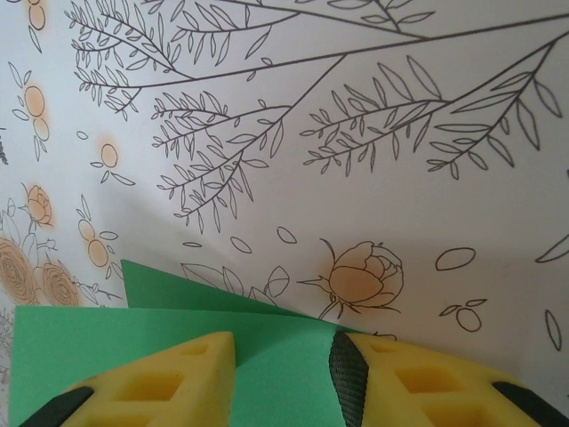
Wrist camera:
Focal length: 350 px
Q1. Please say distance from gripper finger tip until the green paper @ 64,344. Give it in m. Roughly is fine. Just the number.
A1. 0.07

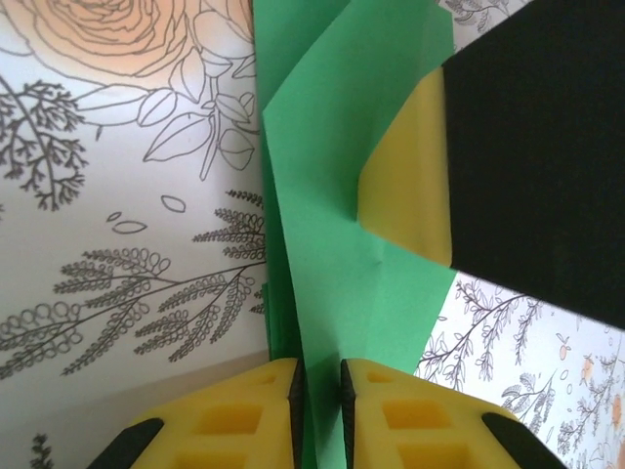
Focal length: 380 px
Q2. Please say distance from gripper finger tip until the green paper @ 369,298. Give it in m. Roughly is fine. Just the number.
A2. 0.03

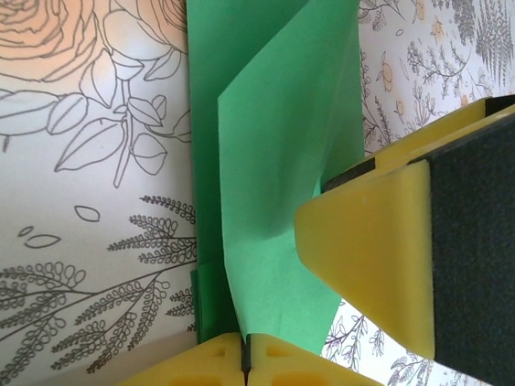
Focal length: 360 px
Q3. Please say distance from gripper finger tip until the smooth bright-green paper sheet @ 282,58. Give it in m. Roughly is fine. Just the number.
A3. 0.09

